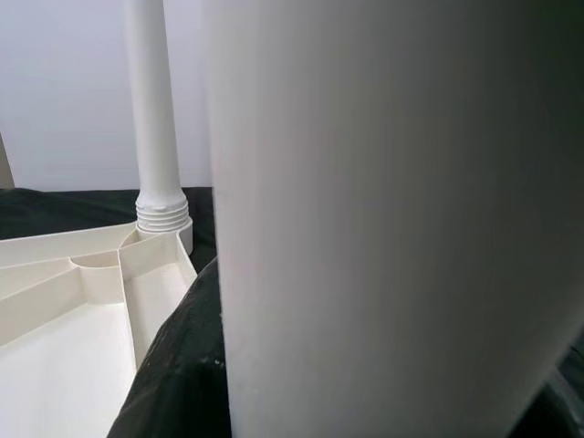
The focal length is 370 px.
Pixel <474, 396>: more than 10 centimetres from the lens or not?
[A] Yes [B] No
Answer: B
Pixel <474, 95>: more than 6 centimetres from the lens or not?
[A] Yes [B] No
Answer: B
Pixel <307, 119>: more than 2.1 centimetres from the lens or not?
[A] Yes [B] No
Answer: A
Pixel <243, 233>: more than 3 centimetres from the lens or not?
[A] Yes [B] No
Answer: A
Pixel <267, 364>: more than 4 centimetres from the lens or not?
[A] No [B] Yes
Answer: B
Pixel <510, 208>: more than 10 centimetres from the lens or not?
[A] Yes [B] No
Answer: B
